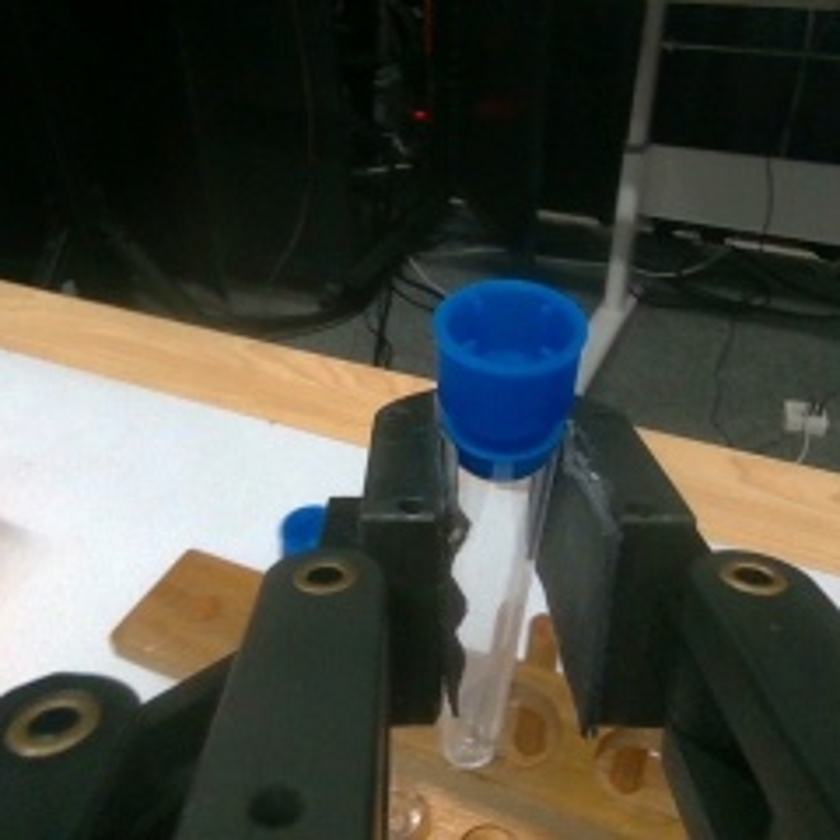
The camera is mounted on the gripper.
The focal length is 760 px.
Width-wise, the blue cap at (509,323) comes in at 1.3 cm.
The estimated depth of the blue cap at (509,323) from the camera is 7.5 cm.
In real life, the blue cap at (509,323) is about 2.0 cm long.
